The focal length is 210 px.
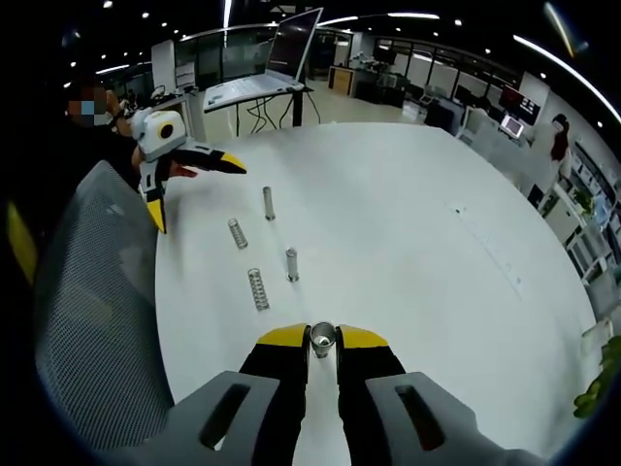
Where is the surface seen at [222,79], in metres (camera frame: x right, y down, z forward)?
(-2.520, -4.169, 3.776)

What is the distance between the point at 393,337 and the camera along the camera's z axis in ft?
0.711

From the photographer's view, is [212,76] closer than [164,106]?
No

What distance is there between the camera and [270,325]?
0.716ft

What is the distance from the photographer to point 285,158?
450mm

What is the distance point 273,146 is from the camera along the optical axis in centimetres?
49.0

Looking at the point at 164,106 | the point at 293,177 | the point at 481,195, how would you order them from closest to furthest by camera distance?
the point at 293,177 < the point at 481,195 < the point at 164,106

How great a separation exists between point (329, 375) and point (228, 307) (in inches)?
5.65

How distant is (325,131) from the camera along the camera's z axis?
22.76 inches

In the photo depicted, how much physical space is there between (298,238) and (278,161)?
0.228 m

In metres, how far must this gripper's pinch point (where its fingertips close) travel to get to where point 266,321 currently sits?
0.121

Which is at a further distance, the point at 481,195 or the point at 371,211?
the point at 481,195

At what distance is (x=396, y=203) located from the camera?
37.7 cm

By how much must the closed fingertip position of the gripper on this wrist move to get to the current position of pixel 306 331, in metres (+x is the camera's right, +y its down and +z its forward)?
(-0.011, -0.011, -0.023)

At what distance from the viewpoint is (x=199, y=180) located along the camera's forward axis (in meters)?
0.386

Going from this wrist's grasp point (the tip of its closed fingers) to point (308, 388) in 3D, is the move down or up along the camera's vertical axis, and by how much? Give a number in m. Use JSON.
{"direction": "down", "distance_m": 0.098}

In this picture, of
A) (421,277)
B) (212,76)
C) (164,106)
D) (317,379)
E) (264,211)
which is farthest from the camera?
(212,76)

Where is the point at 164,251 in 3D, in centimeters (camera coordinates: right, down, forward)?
(-25.0, 2.4, 26.5)

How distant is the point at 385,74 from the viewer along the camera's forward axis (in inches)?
138.71

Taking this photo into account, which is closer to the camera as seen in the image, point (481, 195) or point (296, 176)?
point (296, 176)

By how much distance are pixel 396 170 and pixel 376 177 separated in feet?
0.248

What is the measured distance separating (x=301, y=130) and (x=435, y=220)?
0.462m

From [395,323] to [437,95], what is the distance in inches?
221.16

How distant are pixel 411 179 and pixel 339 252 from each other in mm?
293

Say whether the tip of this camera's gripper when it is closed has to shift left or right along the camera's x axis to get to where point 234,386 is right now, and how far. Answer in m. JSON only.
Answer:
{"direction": "left", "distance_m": 0.032}

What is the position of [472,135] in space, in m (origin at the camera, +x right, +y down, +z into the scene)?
(1.746, -1.159, 1.635)

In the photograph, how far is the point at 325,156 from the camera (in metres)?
0.468
